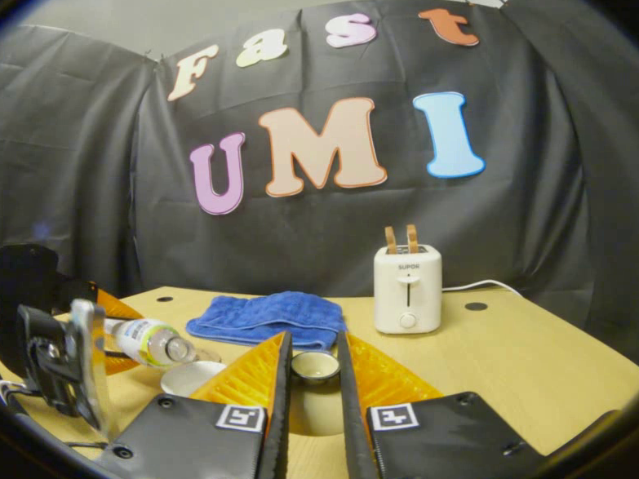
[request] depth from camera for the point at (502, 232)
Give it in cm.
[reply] 56.6
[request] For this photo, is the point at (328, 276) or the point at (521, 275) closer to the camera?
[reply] point at (521, 275)
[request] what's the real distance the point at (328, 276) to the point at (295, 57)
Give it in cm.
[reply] 92.5
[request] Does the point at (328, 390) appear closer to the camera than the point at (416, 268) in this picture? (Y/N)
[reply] Y
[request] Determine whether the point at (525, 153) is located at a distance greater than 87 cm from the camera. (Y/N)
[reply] N
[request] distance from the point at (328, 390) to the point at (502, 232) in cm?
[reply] 67.5
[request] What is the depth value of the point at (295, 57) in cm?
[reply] 76.4
